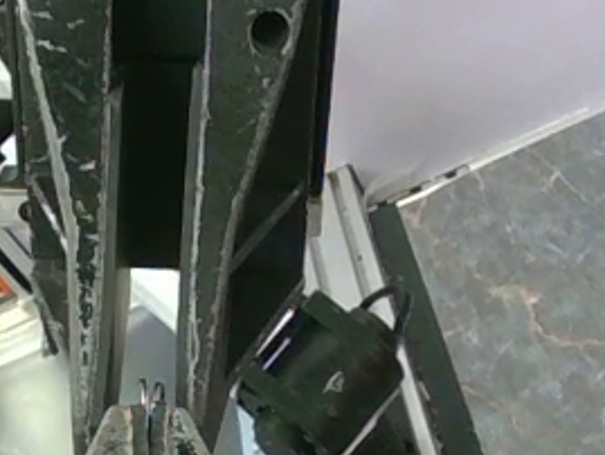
Input: How much distance lies between the surface at [590, 269] and the surface at [545, 368], point to point? Tell me briefly.
Output: The distance is about 8.3cm.
Input: Under 100cm from the camera, the surface at [556, 431]? Answer yes or no.
Output: Yes
Input: Range to the surface at [73, 289]? Tell me briefly.
Output: Roughly 16.4cm from the viewpoint.
Input: Of the surface at [378, 122] and the surface at [545, 368], which one is farther from the camera? Tell me briefly.
Output: the surface at [378, 122]
Input: please estimate depth for the surface at [590, 269]
Tell me briefly.
Output: Close to 67.7cm.
Input: For this image, is the surface at [217, 147] less than 40cm away from the camera? Answer yes or no.
Output: Yes
Input: How far back from the lens is the surface at [23, 363]? Tell me briefly.
Output: It's roughly 85.3cm from the lens.
